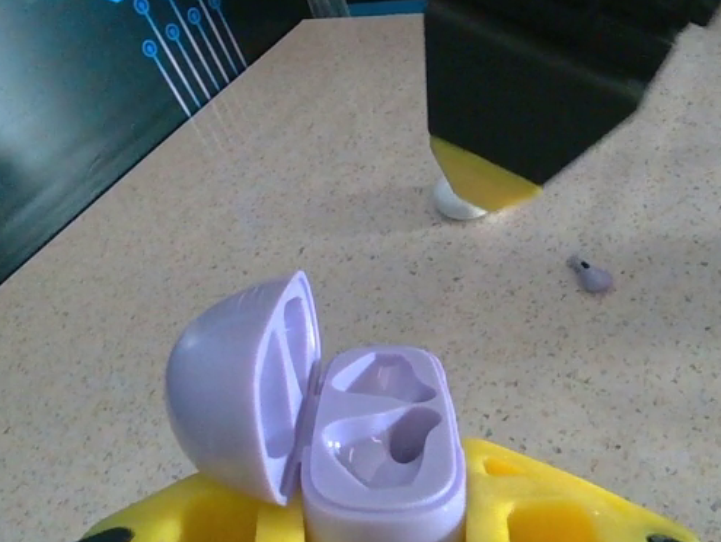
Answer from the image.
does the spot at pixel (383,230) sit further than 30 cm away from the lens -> Yes.
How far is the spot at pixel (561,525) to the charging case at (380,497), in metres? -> 0.022 m.
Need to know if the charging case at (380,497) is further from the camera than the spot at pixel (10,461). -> No.
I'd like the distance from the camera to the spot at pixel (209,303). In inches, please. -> 16.7 in.
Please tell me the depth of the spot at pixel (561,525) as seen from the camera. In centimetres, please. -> 6.5 cm.
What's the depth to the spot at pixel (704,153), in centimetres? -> 37.7 cm.
